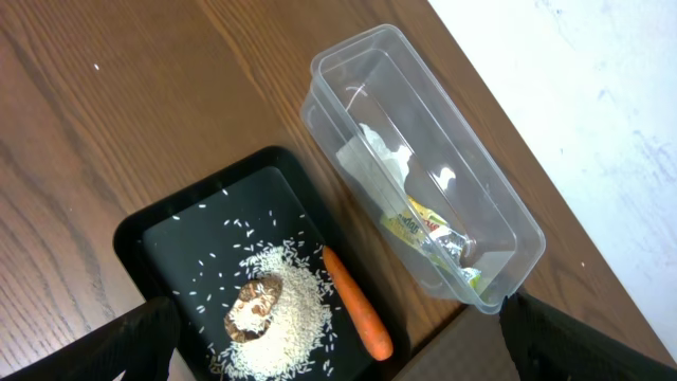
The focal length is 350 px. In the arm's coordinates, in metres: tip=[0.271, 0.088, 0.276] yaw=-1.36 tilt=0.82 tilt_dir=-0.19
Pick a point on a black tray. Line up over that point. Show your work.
Black tray: pixel (161, 242)
Going straight down, the gripper lands at: (228, 295)
Gap right in the picture ≈ -0.069 m
Gap up in the picture ≈ 0.050 m
Picture right, in the arm's axes = (cos(yaw), sin(yaw)) = (cos(-1.36), sin(-1.36)) = (0.209, -0.978)
Picture up, in the arm's axes = (-sin(yaw), cos(yaw)) = (0.978, 0.209)
Move = gap right * picture right + gap up * picture up = -0.069 * (0.209, -0.978) + 0.050 * (0.978, 0.209) = (0.034, 0.078) m
Target = tip + move = (0.271, 0.088) + (0.034, 0.078) = (0.305, 0.166) m
Distance to move = sqrt(0.034^2 + 0.078^2) = 0.085 m
Lined up before the move (within 0.02 m)? 0.085 >= 0.02, so no
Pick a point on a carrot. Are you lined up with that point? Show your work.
Carrot: pixel (372, 331)
Going straight down, the gripper lands at: (228, 295)
Gap right in the picture ≈ 0.149 m
Gap up in the picture ≈ -0.036 m
Picture right, in the arm's axes = (cos(yaw), sin(yaw)) = (cos(-1.36), sin(-1.36)) = (0.209, -0.978)
Picture up, in the arm's axes = (-sin(yaw), cos(yaw)) = (0.978, 0.209)
Move = gap right * picture right + gap up * picture up = 0.149 * (0.209, -0.978) + (-0.036) * (0.978, 0.209) = (-0.004, -0.153) m
Target = tip + move = (0.271, 0.088) + (-0.004, -0.153) = (0.267, -0.065) m
Distance to move = sqrt((-0.004)^2 + (-0.153)^2) = 0.153 m
Lined up (within 0.02 m)? 0.153 >= 0.02, so no
